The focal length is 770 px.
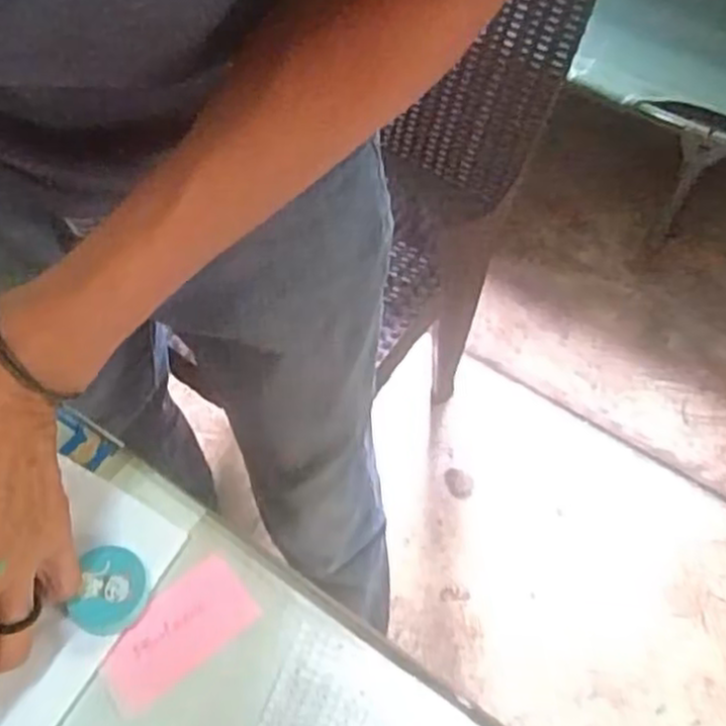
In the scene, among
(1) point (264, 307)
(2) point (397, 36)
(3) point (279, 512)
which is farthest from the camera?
(3) point (279, 512)

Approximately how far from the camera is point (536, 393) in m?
1.352

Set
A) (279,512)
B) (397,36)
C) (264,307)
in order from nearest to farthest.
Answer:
(397,36) → (264,307) → (279,512)

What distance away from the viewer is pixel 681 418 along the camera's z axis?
4.484ft

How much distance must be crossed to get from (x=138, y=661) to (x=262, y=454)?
0.261 meters

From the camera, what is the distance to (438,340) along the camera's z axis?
1.143 meters

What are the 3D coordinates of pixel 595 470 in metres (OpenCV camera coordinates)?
(0.352, 0.158, 1.285)

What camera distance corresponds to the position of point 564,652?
1141 mm

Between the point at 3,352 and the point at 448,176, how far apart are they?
0.714 m

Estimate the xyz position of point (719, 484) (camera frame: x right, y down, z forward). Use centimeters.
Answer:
(53.6, 17.6, 129.0)

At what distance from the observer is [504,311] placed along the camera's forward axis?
141.3 cm

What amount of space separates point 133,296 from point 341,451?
323 mm

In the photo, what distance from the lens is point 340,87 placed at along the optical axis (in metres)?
0.279

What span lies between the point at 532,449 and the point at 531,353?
0.182 meters

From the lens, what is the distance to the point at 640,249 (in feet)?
5.110

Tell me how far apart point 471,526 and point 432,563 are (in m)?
0.093

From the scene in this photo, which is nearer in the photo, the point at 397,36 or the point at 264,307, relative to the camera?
the point at 397,36

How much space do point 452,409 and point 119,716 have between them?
3.285 ft

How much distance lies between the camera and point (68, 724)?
349 millimetres

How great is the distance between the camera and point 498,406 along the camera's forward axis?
4.374ft

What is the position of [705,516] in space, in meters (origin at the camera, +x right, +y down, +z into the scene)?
(0.502, 0.219, 1.263)

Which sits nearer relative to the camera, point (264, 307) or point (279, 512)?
point (264, 307)
